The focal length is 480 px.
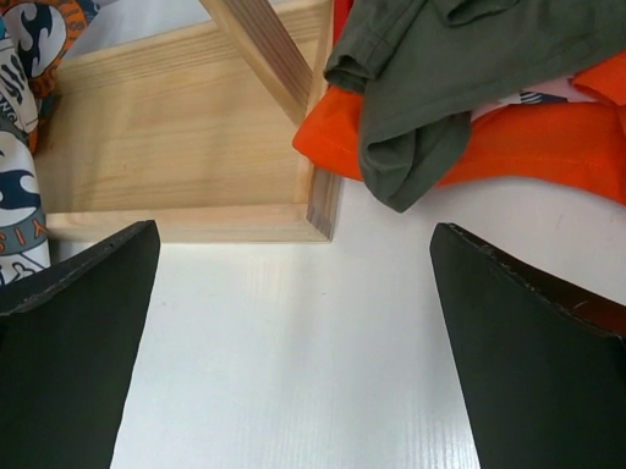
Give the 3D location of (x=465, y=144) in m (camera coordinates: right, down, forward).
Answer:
(0.087, -0.052, 0.278)

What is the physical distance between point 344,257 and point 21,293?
29.9cm

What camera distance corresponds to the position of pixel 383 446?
12.73 inches

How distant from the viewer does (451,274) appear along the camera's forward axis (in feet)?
0.458

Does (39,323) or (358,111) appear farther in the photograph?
(358,111)

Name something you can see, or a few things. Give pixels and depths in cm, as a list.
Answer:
- white table [301, 363]: 36.9 cm

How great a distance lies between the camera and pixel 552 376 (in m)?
0.087

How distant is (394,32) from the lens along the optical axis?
0.264m

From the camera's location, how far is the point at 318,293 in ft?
1.244

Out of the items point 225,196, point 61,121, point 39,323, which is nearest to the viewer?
point 39,323

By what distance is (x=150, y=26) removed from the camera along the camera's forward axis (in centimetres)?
66.3

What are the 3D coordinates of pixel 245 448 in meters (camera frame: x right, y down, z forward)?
(-0.051, 0.160, 0.363)

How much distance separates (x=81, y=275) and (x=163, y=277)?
1.203ft

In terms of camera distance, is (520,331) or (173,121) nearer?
(520,331)

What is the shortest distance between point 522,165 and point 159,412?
1.122ft

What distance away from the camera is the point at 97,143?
564 mm

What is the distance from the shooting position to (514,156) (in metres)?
0.311

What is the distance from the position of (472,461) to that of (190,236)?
27.8 centimetres
